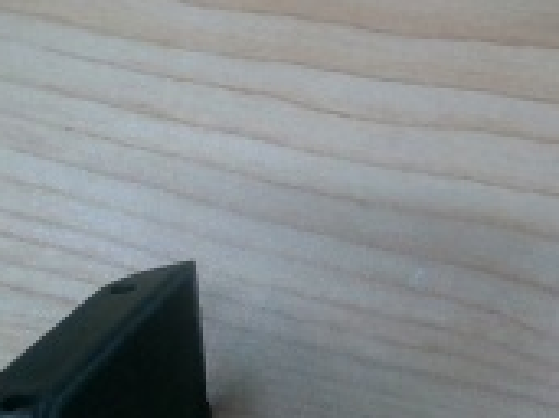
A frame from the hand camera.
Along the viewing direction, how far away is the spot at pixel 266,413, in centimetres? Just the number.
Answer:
10.3
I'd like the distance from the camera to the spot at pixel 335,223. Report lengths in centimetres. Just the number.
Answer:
11.8
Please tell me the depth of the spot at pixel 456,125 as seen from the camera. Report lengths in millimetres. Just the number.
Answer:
124
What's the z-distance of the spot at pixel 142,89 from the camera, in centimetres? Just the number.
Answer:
14.0
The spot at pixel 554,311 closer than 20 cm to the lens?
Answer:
yes
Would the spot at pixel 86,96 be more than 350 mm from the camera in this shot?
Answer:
no
